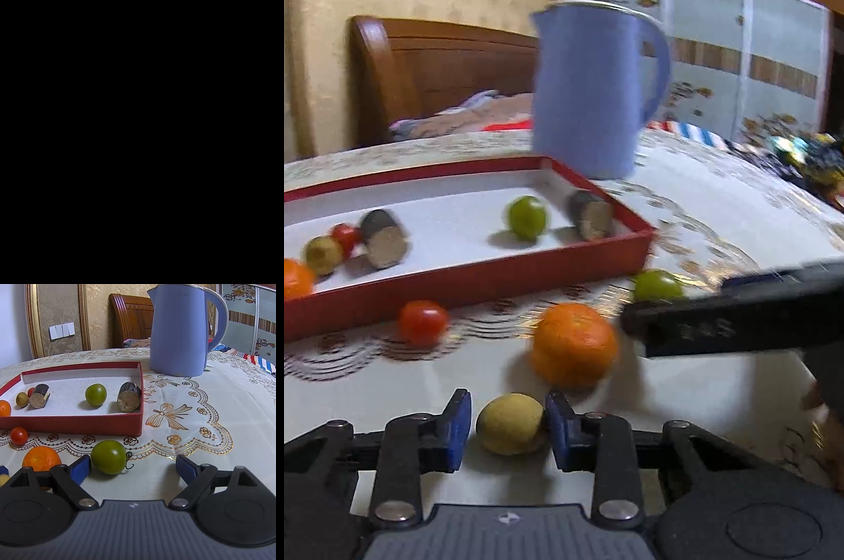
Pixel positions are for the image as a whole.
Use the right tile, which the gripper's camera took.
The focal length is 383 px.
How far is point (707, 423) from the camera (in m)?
0.162
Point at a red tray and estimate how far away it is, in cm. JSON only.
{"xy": [431, 293], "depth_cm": 21.9}
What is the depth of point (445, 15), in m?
1.328
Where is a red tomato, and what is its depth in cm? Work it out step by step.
Pixel: (422, 321)
Edge pixels: (397, 325), (448, 325)
Apparent size = 448 - 397 = 51 px
Physical size ≈ 2.8 cm
Distance from the camera = focal length · physical size / apparent size = 383 · 2.8 / 51 = 21.0 cm
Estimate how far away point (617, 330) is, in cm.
22.1
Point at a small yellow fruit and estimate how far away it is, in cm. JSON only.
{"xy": [511, 424], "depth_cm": 13.6}
